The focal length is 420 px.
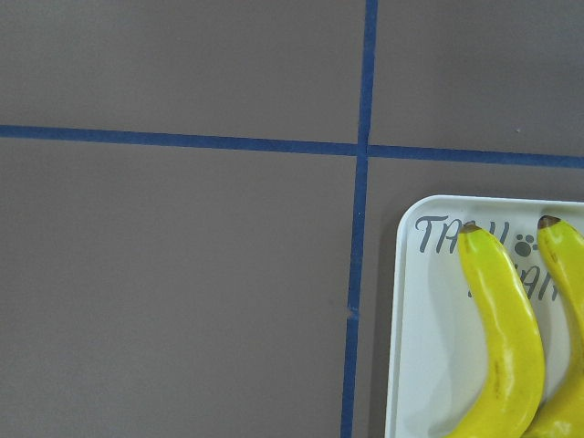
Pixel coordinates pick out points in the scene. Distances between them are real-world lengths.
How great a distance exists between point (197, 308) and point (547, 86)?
345 millimetres

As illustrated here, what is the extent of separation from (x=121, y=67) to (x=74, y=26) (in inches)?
2.01

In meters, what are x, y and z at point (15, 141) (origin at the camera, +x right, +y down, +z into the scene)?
(-0.227, -0.065, 0.348)

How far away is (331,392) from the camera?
360 mm

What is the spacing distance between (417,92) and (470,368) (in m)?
0.236

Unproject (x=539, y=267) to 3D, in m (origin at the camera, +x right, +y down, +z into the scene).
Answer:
(0.209, 0.039, 0.359)

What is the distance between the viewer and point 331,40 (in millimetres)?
346

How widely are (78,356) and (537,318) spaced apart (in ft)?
1.282

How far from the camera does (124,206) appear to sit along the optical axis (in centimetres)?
35.1

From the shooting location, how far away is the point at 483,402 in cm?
34.2

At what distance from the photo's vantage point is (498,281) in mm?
323

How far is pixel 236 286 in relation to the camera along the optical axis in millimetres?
355

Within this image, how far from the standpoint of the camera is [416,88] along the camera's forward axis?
1.145 feet

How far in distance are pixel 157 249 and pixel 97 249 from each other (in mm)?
50

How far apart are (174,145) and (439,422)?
1.056ft

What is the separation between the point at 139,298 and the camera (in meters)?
0.355

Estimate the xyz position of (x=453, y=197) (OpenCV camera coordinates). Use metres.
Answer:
(0.130, -0.019, 0.342)

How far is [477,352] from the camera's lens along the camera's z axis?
0.360 metres
